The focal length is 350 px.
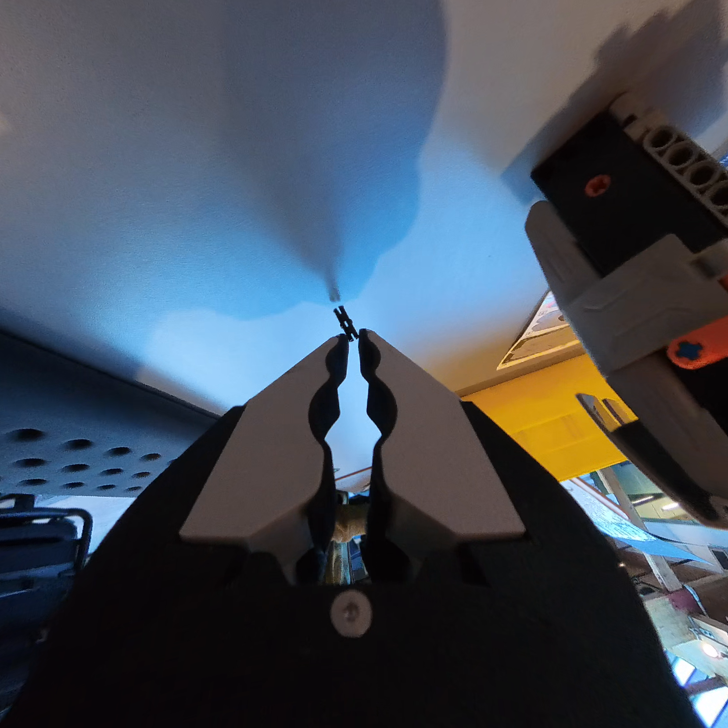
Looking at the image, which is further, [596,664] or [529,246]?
[529,246]

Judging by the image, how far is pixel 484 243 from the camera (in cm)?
15.3

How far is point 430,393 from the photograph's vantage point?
100 mm

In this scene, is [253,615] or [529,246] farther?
[529,246]

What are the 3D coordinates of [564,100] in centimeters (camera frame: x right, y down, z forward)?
(5.8, -7.7, 10.5)

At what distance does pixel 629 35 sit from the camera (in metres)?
0.095

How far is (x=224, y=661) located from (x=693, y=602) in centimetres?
738.8

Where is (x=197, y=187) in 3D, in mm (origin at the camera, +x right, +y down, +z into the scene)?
(-44, -46, 92)

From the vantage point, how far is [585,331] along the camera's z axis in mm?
109

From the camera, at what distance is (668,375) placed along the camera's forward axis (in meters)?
0.094

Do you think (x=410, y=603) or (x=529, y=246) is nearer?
(x=410, y=603)

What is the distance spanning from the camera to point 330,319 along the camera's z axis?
0.548 ft

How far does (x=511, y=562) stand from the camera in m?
0.060

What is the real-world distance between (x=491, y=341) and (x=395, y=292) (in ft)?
0.397

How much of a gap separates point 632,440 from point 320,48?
12.4 cm

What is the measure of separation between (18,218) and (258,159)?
60 mm

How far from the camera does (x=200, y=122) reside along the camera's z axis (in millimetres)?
80

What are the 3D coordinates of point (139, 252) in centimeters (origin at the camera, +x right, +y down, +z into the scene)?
(-6.7, -3.3, 10.4)

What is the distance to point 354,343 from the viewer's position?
0.192 metres

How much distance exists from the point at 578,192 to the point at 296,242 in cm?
9.2

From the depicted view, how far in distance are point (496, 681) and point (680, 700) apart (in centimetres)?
2.5
